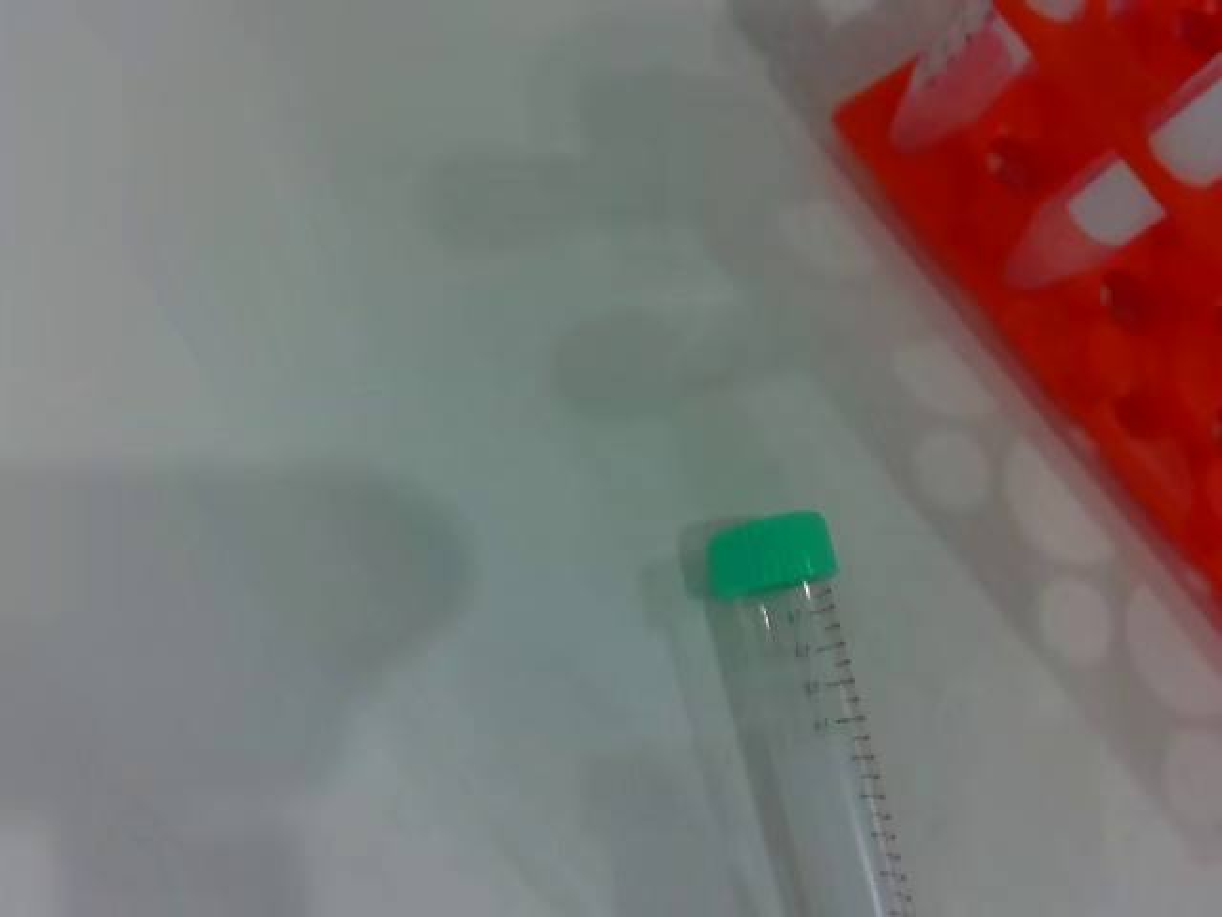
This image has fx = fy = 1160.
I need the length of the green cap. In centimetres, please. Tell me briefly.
The longest measurement of the green cap is around 1.9 centimeters.
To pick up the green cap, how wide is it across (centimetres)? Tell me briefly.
The green cap is roughly 1.1 centimeters across.
